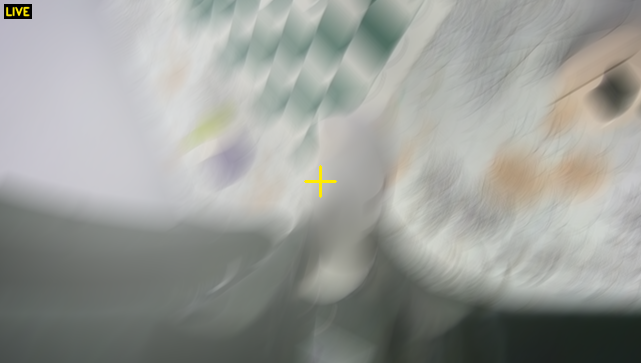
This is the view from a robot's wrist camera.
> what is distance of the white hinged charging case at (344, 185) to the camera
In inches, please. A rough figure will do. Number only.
5
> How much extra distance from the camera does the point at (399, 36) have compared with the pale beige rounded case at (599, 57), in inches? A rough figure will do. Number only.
4
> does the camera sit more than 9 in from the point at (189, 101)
yep
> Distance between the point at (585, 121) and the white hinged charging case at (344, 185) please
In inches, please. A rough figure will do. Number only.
7
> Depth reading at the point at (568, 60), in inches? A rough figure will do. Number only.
8
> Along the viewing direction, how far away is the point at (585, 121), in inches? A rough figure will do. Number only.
8
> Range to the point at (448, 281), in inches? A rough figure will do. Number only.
14
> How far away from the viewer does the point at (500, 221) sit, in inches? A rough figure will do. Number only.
12
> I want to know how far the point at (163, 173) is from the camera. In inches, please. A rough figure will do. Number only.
33
